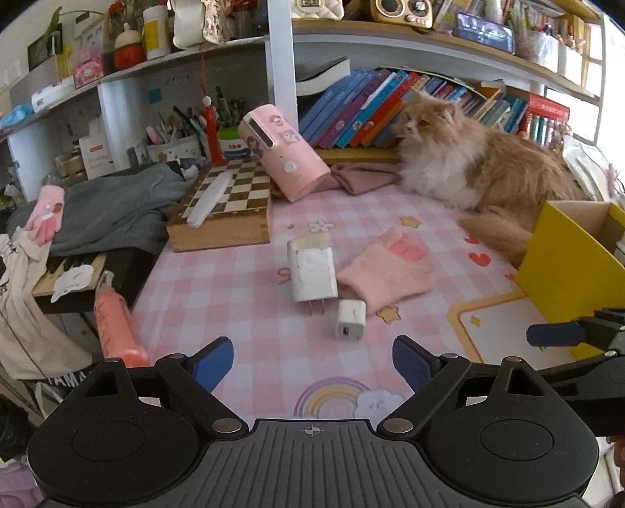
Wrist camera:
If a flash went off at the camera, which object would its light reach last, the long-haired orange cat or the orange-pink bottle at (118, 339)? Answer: The long-haired orange cat.
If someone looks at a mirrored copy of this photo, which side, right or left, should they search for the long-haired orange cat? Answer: Left.
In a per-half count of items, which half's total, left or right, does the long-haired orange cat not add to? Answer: Left.
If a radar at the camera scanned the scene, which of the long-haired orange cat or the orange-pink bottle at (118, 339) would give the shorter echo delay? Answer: The orange-pink bottle.
